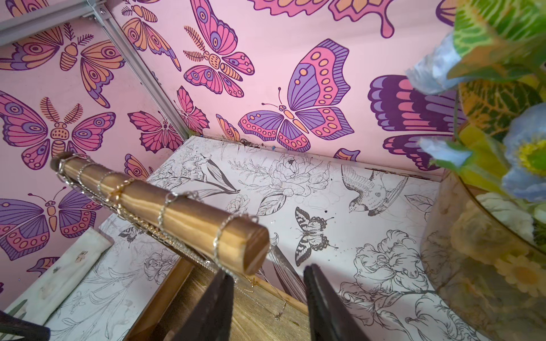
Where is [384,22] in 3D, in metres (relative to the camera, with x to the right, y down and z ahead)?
(0.147, -0.171, 0.242)

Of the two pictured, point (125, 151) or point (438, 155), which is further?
point (125, 151)

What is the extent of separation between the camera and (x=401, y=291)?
0.780 feet

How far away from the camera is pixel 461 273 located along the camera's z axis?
17.4 cm

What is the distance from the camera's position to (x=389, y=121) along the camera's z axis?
319mm

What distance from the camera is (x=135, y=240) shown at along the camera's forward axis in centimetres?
43.8

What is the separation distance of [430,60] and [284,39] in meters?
0.26

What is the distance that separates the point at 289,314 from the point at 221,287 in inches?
8.99

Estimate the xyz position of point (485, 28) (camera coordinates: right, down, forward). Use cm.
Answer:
(10.7, -6.3, 9.4)

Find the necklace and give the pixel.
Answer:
[216, 245]

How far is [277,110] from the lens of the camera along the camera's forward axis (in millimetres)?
433

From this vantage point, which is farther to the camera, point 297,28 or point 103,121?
point 103,121

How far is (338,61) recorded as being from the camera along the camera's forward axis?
0.30m

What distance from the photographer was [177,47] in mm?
467

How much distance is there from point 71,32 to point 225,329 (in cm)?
71.0

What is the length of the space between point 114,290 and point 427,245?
52.3 cm

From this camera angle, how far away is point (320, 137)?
0.42 meters

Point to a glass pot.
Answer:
(472, 266)

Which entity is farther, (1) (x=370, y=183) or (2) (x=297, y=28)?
(1) (x=370, y=183)
